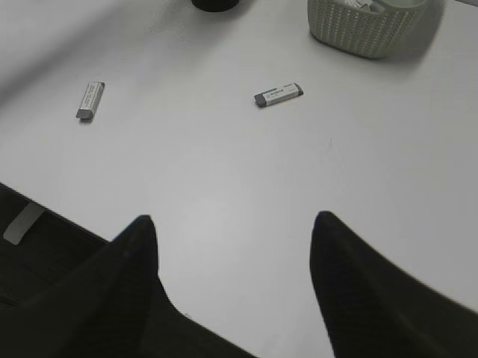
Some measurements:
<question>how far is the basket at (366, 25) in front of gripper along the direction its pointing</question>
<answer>Roughly 0.376 m ahead of the tips.</answer>
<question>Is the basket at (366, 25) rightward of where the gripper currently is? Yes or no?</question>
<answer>Yes.</answer>
